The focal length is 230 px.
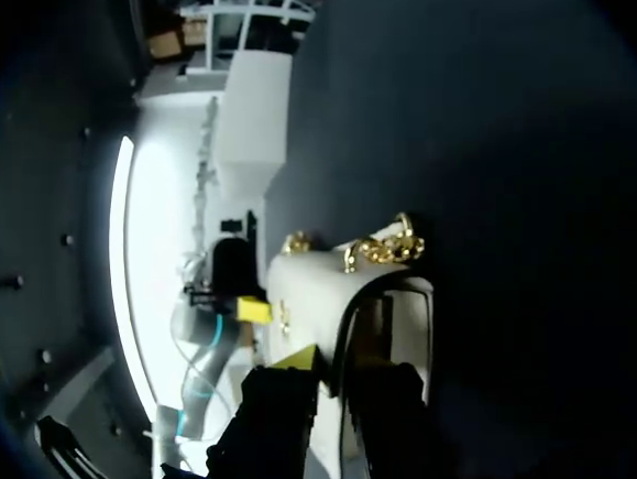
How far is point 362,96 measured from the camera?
0.174 metres

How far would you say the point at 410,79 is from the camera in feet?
0.384

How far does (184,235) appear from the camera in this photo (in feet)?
8.165

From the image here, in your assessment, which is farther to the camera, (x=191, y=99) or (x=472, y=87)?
(x=191, y=99)

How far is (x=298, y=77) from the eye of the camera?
0.387m

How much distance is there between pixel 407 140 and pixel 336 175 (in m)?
0.106

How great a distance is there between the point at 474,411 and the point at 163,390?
3396mm

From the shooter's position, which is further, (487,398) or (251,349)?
(251,349)

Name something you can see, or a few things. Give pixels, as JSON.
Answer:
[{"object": "bag", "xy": [308, 296]}]

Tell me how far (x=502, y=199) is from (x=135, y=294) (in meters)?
3.163

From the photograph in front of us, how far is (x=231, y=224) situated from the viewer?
203.4cm

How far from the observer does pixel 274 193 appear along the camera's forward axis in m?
0.556

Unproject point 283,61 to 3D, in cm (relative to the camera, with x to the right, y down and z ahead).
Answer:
(-9.1, -43.4, 44.3)

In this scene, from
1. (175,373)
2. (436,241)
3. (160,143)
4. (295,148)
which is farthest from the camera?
(160,143)

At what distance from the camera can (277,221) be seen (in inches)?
20.40

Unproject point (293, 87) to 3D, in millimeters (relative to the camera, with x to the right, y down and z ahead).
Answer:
(-57, -322, 419)

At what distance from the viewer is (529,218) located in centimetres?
6.1

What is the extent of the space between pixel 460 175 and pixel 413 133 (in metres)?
0.045
